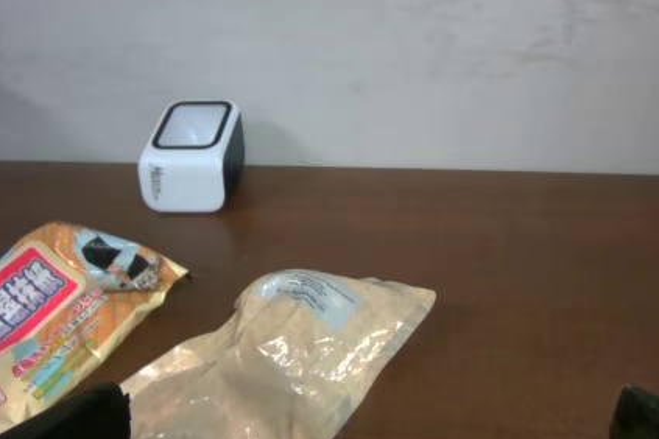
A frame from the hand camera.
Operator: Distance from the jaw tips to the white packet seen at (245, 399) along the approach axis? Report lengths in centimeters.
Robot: Approx. 13.0 centimeters
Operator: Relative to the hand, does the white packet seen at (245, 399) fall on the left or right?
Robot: Left
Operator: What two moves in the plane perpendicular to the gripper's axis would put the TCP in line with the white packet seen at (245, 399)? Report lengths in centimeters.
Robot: Left: 6.5 centimeters, down: 12.1 centimeters
